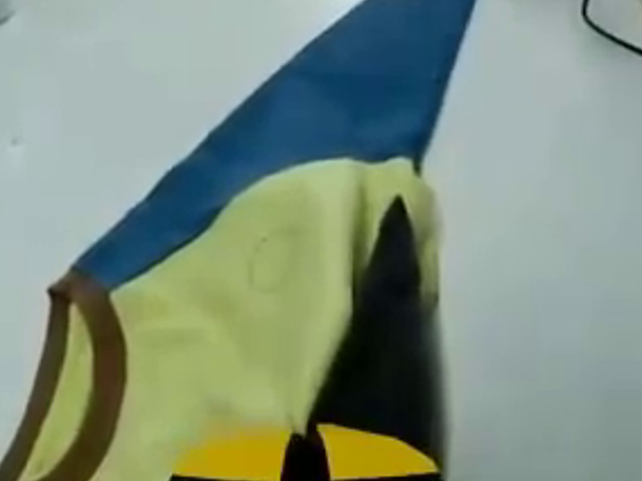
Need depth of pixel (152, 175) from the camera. ~30.6 cm
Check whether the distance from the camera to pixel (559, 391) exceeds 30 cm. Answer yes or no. no
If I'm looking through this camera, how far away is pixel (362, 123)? ~29.3 cm
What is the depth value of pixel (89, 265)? ~26.2 cm
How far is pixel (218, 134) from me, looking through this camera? ~31.5 cm
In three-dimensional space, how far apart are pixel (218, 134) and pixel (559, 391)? ~25.8 cm
